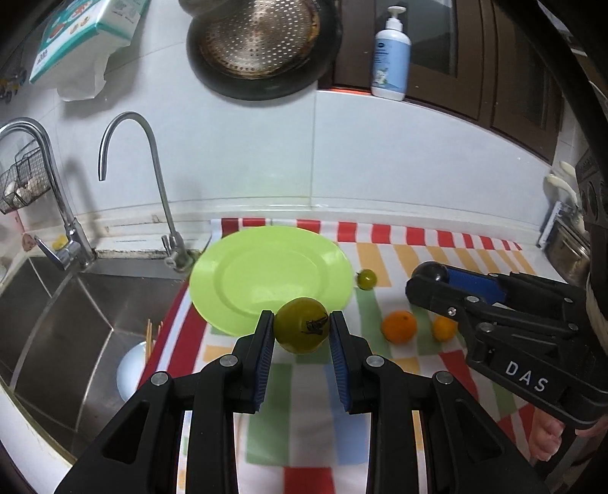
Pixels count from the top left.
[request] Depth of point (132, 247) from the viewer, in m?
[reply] 0.386 metres
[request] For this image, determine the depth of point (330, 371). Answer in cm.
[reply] 22.0 centimetres
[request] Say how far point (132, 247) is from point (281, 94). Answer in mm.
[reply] 397 millimetres
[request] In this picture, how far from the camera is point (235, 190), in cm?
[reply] 39.0 centimetres
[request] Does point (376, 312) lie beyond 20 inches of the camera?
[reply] No
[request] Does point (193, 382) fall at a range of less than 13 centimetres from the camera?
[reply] Yes
